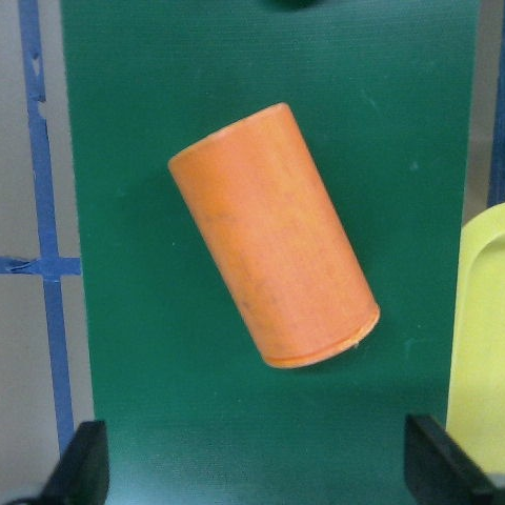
### Which horizontal and vertical shift centers the end effector on the plain orange cylinder located at x=248, y=181?
[a] left by 0.2cm and up by 8.2cm [b] left by 0.2cm and down by 8.2cm
a

